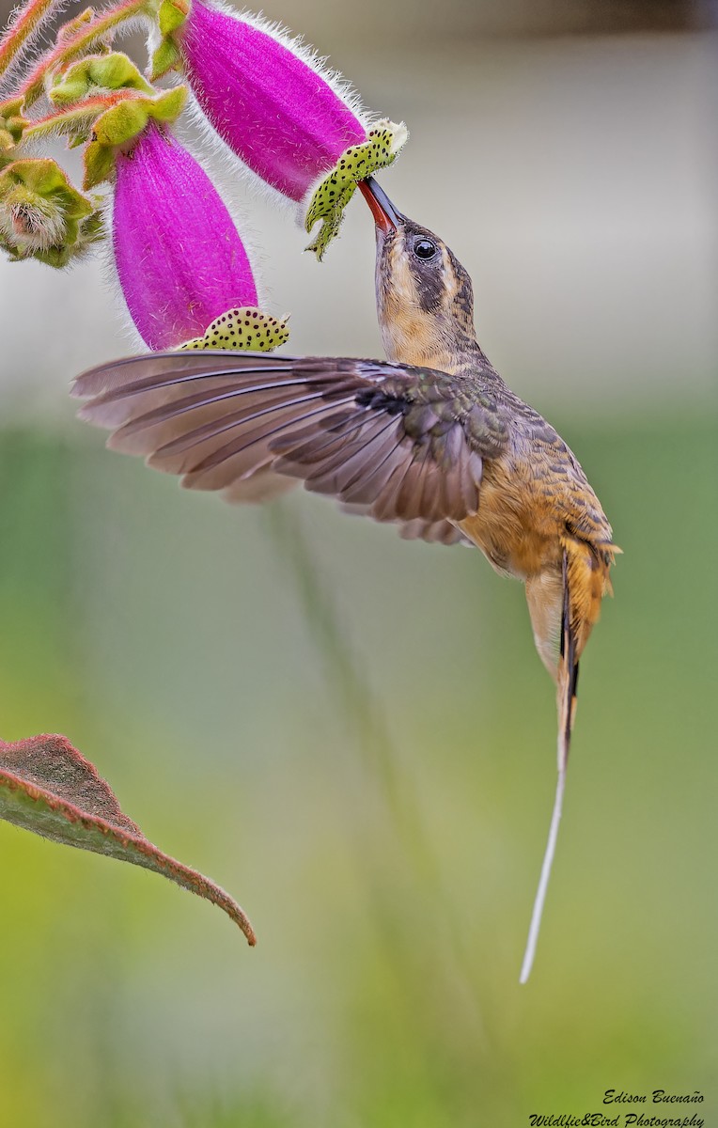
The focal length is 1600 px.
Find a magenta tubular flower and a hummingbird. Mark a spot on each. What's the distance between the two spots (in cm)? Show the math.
Magenta tubular flower: at (176, 246), depth ~ 22.4 cm
Hummingbird: at (388, 447), depth ~ 23.5 cm
Gap in the image plane ~ 4.1 cm
Depth gap = 23.5 - 22.4 = 1.1 cm
Total distance = sqrt(gap in the image plane**2 + depth gap**2) = sqrt(4.1**2 + 1.1**2) = 4.2 cm
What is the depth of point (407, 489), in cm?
23.5
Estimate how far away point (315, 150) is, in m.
0.234
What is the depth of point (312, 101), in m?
0.235
